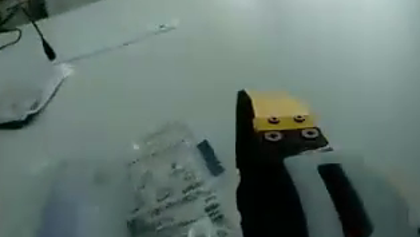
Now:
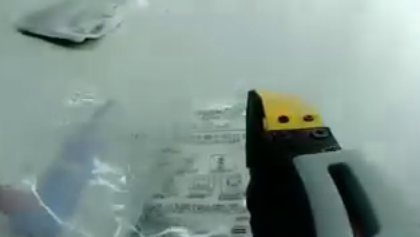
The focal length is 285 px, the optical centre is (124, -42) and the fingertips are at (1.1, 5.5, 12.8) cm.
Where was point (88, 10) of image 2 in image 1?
[22, 91]
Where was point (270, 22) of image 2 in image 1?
[191, 45]
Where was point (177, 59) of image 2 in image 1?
[113, 106]
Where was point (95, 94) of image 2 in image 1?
[52, 158]
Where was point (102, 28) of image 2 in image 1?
[39, 103]
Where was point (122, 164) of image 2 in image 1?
[95, 205]
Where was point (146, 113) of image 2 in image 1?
[100, 158]
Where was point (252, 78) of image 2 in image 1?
[188, 96]
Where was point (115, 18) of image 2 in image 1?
[48, 90]
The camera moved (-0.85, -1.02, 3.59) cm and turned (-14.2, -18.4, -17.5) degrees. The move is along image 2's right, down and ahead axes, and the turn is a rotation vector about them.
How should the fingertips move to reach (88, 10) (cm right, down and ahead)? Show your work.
Same point in image 1: (22, 91)
Lens distortion: too large to triangulate
Depth ≈ 38.8 cm
Right of the camera = (x - centre x) · depth / focal length = (88 - 124) · 38.8 / 285 = -4.9 cm
Down from the camera = (y - centre y) · depth / focal length = (10 - (-42)) · 38.8 / 285 = 7.1 cm
Offset = (right, down, depth) - fingertips = (-4.9, 7.1, 38.8) - (1.1, 5.5, 12.8) = (-6.0, 1.6, 26.0) cm
Would closing now pinch that exact spot? no
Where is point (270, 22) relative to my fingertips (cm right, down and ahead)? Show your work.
Same point in image 1: (191, 45)
Lens distortion: too large to triangulate
Depth ≈ 32.1 cm
Right of the camera ≈ 18.6 cm
Down from the camera ≈ 8.1 cm
Offset = (right, down, depth) - fingertips = (18.6, 8.1, 32.1) - (1.1, 5.5, 12.8) = (17.5, 2.6, 19.3) cm
Would closing now pinch that exact spot? no
